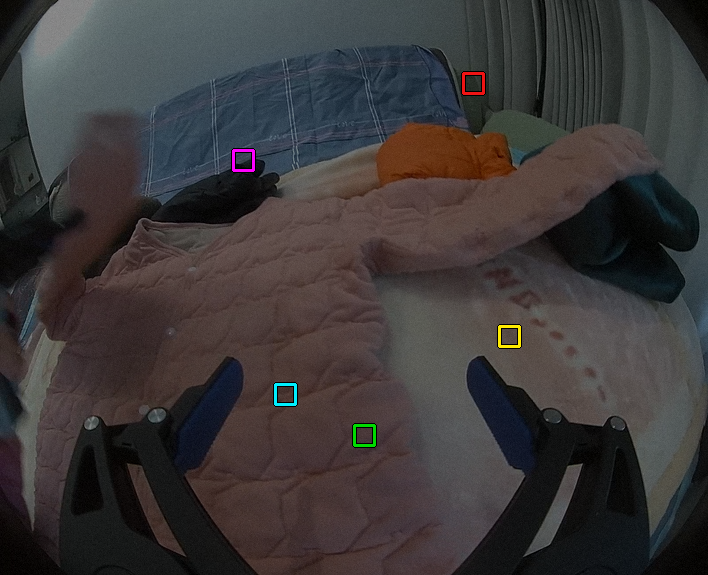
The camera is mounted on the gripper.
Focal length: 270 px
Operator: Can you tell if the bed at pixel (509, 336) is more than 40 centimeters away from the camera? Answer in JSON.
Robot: {"result": false}
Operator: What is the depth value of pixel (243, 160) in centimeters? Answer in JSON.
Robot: {"result_cm": 84.4}
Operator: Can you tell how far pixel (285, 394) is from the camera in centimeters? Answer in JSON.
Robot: {"result_cm": 16.9}
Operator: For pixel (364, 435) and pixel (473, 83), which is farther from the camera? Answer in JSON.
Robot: {"result": "pixel (473, 83)"}
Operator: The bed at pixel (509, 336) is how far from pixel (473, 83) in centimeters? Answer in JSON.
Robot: {"result_cm": 126.4}
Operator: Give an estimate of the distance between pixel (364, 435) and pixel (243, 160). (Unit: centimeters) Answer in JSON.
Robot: {"result_cm": 96.3}
